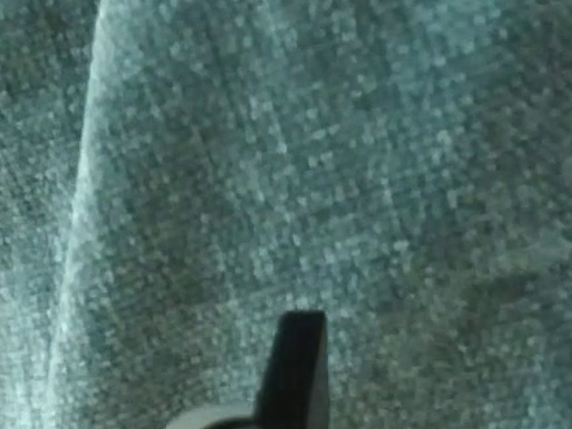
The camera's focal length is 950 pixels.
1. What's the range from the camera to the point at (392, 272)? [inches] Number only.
7.1
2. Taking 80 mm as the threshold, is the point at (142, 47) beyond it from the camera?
Yes.
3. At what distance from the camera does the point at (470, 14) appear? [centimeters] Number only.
16.6
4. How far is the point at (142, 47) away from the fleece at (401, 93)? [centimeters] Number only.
5.3
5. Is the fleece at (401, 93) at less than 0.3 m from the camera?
Yes.
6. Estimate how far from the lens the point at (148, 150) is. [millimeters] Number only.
194
